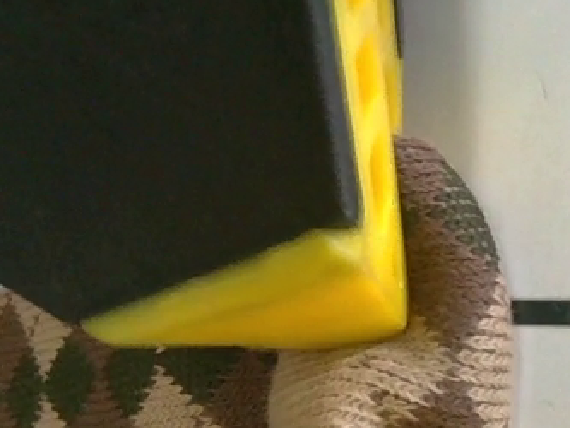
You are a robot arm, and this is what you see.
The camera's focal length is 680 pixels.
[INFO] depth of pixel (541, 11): 106 mm
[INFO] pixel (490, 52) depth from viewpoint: 109 mm
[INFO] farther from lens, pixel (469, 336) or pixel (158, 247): Pixel (469, 336)
